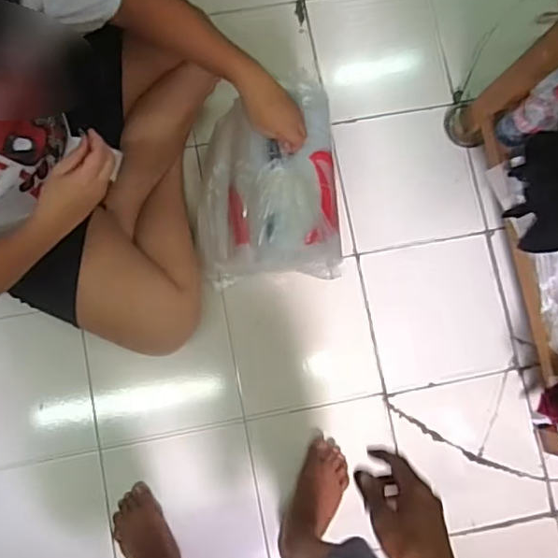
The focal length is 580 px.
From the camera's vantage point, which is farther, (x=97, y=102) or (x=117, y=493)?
(x=117, y=493)

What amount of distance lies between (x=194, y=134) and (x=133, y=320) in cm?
43.6

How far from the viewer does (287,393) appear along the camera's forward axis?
3.901 ft

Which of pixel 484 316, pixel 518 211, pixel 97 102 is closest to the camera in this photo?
pixel 97 102

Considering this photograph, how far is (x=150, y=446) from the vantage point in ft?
3.85

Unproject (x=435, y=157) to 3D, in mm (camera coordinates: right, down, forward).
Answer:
(321, -250, 1207)

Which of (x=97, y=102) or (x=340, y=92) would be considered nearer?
(x=97, y=102)

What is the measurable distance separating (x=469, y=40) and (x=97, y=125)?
0.82 m

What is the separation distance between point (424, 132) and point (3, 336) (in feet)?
3.09

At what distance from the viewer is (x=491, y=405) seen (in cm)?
121.7

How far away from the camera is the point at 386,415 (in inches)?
46.97

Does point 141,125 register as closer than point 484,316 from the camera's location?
Yes

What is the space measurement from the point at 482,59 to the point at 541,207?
0.39 m

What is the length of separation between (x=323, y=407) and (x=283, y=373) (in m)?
0.11

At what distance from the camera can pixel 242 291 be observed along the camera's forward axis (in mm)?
1193

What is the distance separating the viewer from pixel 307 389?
119.3 centimetres

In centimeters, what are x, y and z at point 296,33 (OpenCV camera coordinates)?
(3.8, -52.8, 123.8)

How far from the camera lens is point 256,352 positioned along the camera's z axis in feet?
3.91

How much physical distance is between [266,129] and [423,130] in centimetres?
43.4

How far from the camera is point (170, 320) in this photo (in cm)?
106.7

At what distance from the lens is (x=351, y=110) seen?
1.21 meters

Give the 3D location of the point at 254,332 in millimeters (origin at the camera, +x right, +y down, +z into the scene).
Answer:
(-50, 108, 1195)

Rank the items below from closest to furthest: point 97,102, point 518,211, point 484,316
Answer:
point 97,102 → point 518,211 → point 484,316
